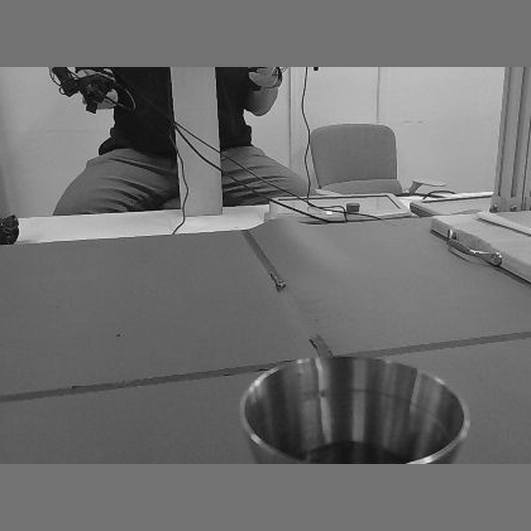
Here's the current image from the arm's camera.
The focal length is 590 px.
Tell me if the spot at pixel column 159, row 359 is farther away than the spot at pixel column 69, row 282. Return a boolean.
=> false
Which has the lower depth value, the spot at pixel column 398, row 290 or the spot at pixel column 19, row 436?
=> spot at pixel column 19, row 436
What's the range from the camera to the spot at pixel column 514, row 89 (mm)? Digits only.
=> 762
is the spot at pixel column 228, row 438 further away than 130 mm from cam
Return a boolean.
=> true
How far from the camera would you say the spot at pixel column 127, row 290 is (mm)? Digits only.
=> 565
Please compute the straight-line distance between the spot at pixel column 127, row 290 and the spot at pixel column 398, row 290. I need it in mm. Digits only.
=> 254
